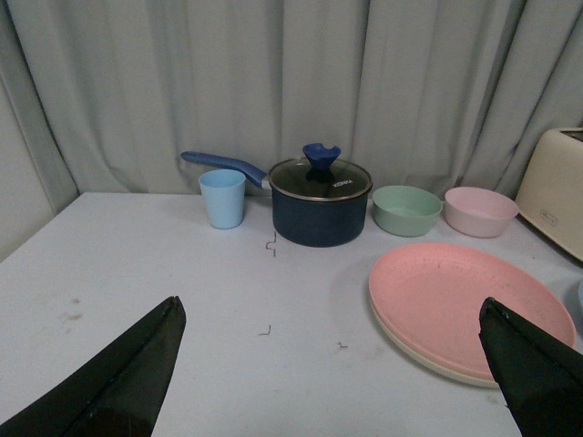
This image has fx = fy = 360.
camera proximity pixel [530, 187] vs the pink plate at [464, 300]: The pink plate at [464, 300].
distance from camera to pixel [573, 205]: 0.549m.
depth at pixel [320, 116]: 0.621m.
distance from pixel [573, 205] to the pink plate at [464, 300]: 0.257m.
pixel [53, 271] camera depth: 0.520m.
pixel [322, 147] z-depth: 0.588m.
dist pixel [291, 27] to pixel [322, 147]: 0.182m.
